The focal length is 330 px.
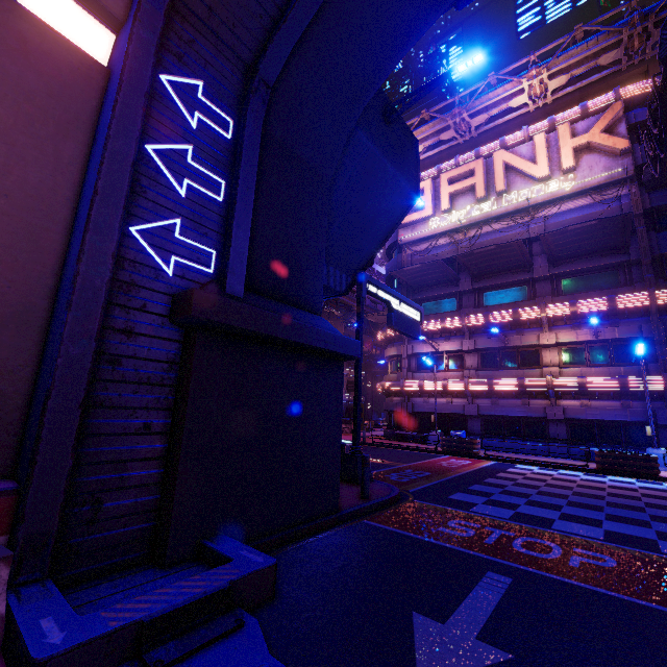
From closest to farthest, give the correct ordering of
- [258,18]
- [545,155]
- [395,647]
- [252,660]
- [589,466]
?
[252,660] < [395,647] < [258,18] < [589,466] < [545,155]

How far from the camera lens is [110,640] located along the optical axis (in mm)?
2938

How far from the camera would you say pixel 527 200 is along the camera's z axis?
74.9 ft

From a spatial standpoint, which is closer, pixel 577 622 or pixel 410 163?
pixel 577 622

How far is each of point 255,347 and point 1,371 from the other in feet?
11.0

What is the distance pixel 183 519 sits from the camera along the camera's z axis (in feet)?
15.8

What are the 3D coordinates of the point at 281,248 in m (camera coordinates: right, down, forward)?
(-1.16, -1.92, 7.53)

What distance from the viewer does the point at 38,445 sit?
3793 mm

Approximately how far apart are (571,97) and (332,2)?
1088 inches

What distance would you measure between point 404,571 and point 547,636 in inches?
76.8

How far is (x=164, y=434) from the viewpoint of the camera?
5.07 metres

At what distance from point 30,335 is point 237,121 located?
5400 mm

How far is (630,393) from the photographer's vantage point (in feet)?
60.7

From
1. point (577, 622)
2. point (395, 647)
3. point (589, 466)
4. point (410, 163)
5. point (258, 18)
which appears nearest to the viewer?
point (395, 647)

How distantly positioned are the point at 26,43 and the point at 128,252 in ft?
10.3

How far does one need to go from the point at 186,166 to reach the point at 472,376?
23027mm

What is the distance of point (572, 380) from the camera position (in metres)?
19.8

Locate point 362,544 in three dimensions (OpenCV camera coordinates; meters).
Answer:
(0.53, 3.93, 6.20)

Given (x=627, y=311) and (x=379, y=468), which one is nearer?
(x=379, y=468)

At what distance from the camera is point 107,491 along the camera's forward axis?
4.43 m

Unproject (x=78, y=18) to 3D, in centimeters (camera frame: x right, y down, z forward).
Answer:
(-416, -515, 545)

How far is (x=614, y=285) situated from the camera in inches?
815

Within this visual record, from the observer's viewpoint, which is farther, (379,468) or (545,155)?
(545,155)
